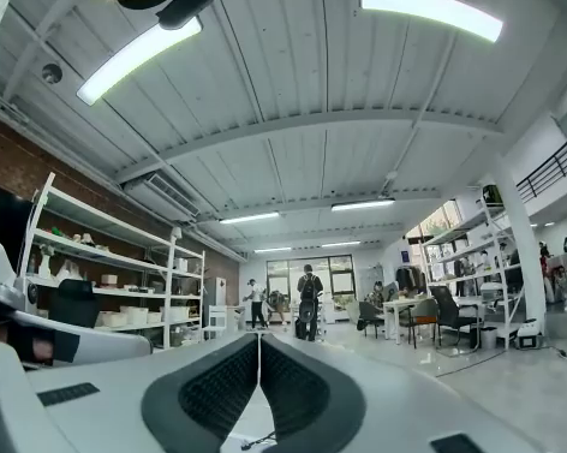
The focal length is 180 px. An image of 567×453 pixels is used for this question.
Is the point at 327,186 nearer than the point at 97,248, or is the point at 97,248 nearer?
the point at 97,248

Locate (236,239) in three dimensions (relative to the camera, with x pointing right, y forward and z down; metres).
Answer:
(-1.557, 5.793, 0.425)

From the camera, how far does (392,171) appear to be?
252.1 cm

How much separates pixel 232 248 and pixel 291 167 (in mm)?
3838

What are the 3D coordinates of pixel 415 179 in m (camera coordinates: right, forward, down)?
(2.512, 3.121, -0.923)

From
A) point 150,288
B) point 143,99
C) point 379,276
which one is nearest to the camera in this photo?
point 143,99

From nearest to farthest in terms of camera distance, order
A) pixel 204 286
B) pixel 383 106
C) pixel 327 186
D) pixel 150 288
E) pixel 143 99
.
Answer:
pixel 143 99 < pixel 383 106 < pixel 150 288 < pixel 327 186 < pixel 204 286

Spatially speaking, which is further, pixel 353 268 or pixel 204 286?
pixel 353 268

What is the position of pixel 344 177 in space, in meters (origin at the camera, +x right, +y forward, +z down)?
(1.056, 3.100, -0.858)

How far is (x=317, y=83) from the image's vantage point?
1.613 meters

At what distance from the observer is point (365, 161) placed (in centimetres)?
272.9

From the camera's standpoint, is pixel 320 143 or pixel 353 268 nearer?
pixel 320 143

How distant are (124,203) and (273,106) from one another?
2747 mm

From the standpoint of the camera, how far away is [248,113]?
6.184ft

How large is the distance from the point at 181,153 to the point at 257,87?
3.981 feet

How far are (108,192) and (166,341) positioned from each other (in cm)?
253.2

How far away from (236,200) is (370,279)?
4.764 m

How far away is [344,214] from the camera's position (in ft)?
14.630

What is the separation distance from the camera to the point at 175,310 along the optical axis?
2.434 m

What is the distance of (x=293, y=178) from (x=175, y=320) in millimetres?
3092

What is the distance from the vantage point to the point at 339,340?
139.17 inches

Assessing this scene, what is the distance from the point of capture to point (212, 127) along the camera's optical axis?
1.989 m

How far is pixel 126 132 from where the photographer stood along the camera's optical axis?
1.707 m
